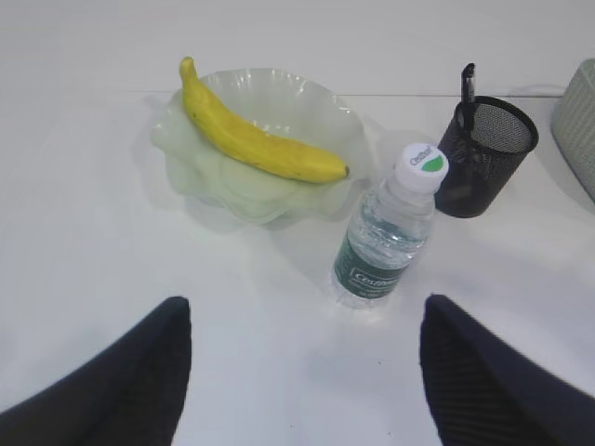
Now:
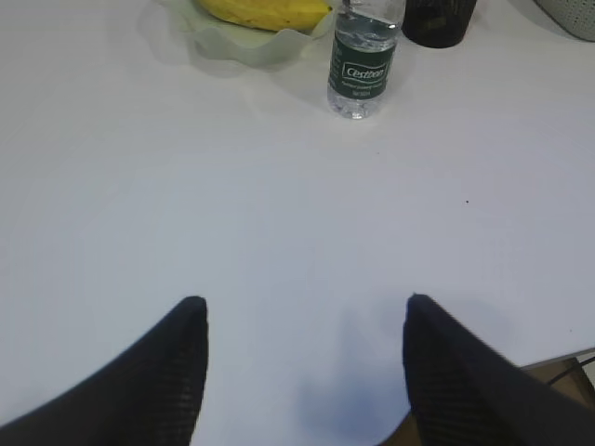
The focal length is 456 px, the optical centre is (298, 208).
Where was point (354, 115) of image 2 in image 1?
[357, 306]
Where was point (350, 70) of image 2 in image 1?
[359, 275]
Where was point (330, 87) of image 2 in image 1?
[335, 274]
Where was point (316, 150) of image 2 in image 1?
[310, 350]
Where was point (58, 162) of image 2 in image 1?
[11, 339]
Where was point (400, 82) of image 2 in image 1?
[413, 260]
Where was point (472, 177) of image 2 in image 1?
hidden
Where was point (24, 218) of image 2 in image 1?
out of view
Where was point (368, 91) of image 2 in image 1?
[377, 293]
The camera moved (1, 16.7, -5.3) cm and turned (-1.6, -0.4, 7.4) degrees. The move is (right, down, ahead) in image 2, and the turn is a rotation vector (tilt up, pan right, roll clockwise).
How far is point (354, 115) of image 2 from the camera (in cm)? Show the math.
Match in image 1: (357, 306)
Lens distortion: small
Without the rotation = (357, 306) rotated by (1.6, 0.4, -7.4) degrees = (371, 284)
Shift in y = 284 - 115 = 169 px
Pixels from centre = 284 - 208 = 76 px
Depth = (focal length * move down - pixels from centre * move ahead) / shift = (456 * 16.7 - 76 * (-5.3)) / 169 = (7615.2 - (-402.8)) / 169 = 8018 / 169 = 47.4 cm
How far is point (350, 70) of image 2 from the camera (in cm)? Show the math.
Match in image 1: (359, 275)
Lens distortion: small
Without the rotation = (359, 275) rotated by (1.6, 0.4, -7.4) degrees = (369, 254)
Shift in y = 254 - 70 = 184 px
Pixels from centre = 254 - 208 = 46 px
Depth = (focal length * move down - pixels from centre * move ahead) / shift = (456 * 16.7 - 46 * (-5.3)) / 184 = (7615.2 - (-243.8)) / 184 = 7859 / 184 = 42.7 cm
